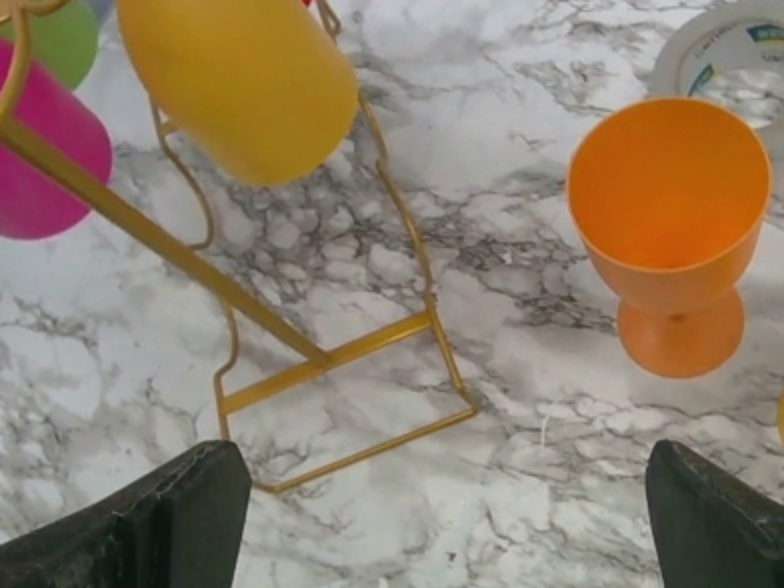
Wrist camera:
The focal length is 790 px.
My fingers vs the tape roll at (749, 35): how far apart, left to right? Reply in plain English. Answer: For the fingers to line up with the tape roll at (749, 35), the hand should shift 18.1 centimeters to the right.
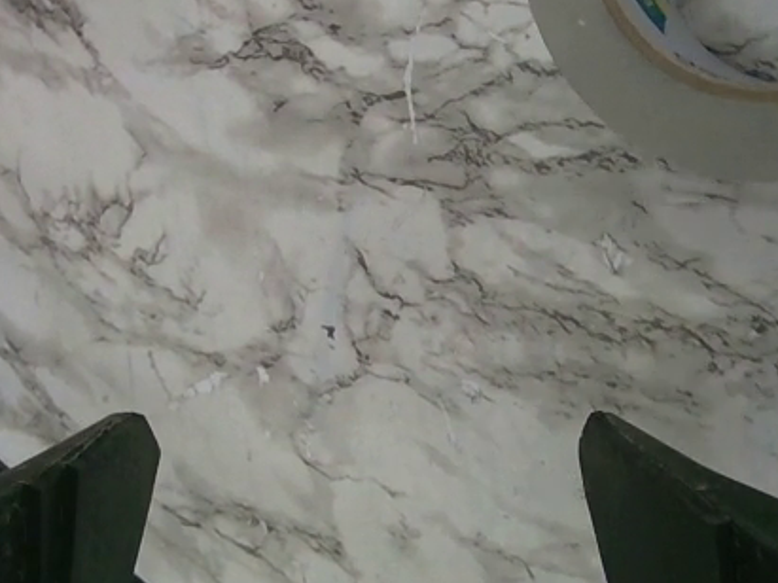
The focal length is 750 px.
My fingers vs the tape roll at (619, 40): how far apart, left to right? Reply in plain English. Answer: For the fingers to line up with the tape roll at (619, 40), the hand should shift 5.3 centimeters to the right.
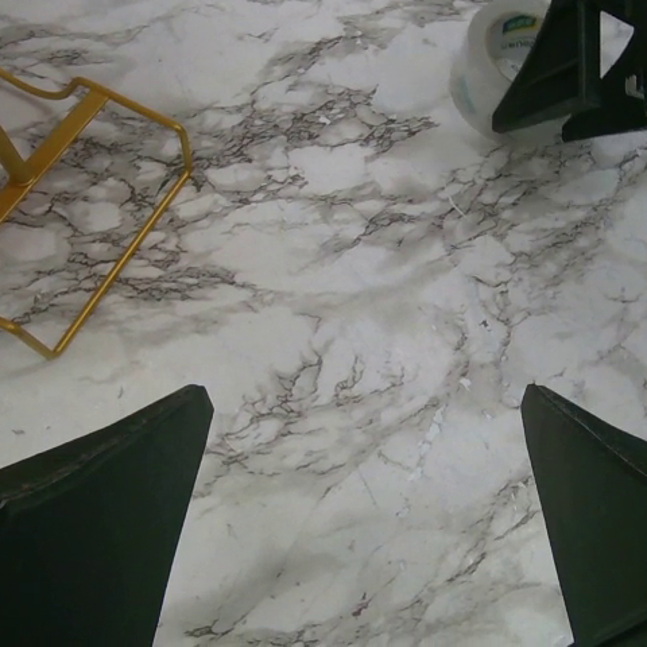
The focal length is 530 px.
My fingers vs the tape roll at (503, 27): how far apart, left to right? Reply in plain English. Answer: For the fingers to line up with the tape roll at (503, 27), the hand should shift 9.6 centimeters to the right.
